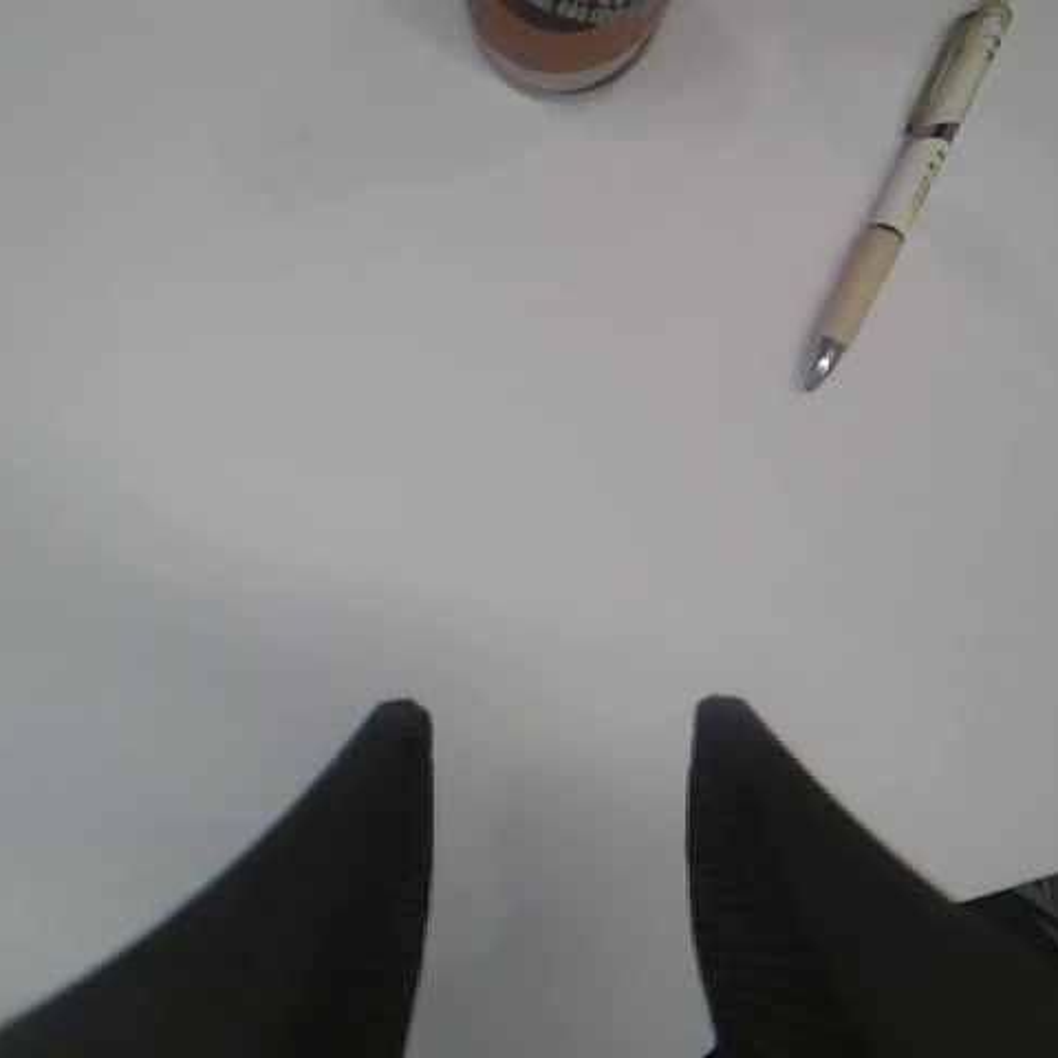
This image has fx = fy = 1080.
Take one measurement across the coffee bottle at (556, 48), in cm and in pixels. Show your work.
True size ≈ 4.8 cm
Edge pixels: (481, 48), (646, 48)
Size in pixels = 646 - 481 = 165 px
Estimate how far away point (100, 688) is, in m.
0.292
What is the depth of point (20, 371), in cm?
29.6
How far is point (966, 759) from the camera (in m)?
0.330
